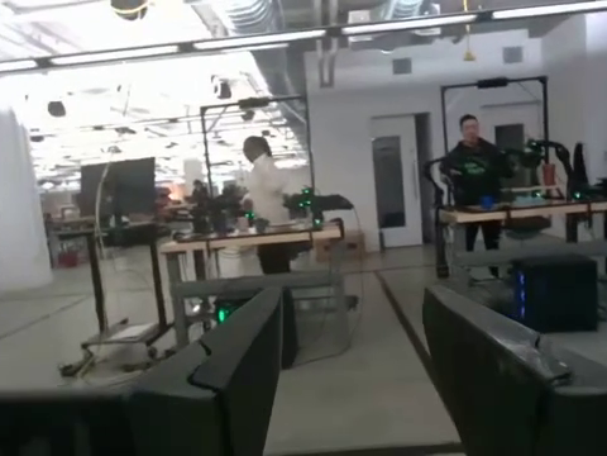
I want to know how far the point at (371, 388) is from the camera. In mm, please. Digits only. 2325
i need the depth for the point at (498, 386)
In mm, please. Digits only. 69
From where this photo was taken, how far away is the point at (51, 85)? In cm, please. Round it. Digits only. 455
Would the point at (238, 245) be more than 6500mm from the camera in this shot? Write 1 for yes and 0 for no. 0
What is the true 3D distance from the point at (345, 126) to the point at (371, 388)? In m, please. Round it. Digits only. 3.40
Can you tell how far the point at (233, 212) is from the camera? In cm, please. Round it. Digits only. 324
